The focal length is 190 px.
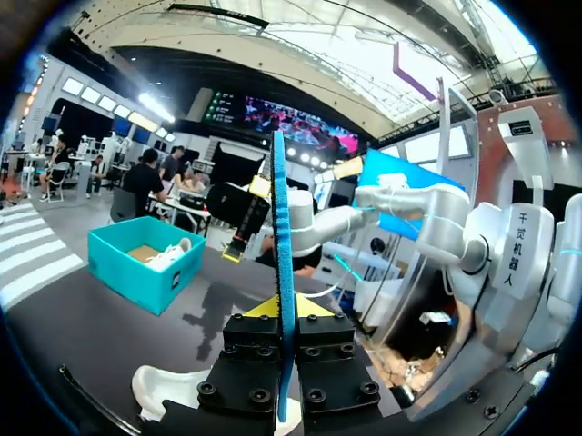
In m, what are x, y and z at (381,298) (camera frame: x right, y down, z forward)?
(0.974, 0.798, 1.748)

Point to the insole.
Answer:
[280, 237]

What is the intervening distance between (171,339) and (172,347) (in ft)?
0.089

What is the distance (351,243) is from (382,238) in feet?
3.546

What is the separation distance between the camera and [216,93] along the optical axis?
17.804 ft

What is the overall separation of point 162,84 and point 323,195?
728.4 cm

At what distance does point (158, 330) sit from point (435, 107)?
18.836ft

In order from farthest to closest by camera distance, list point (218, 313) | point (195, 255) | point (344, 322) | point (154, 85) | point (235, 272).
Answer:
point (154, 85), point (235, 272), point (195, 255), point (218, 313), point (344, 322)

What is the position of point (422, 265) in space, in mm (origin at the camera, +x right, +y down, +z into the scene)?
(1239, 399, 1443)

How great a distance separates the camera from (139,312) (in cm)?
34.1

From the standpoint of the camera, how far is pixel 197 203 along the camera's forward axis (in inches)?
79.12

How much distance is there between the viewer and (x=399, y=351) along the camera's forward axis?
1.537 m

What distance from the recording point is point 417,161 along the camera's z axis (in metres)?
2.909

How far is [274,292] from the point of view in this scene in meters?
0.771

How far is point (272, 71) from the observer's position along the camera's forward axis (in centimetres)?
427.2

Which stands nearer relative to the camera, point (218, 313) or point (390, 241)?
point (218, 313)

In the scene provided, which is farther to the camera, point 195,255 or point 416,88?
point 416,88

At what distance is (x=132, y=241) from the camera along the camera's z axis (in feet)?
1.886
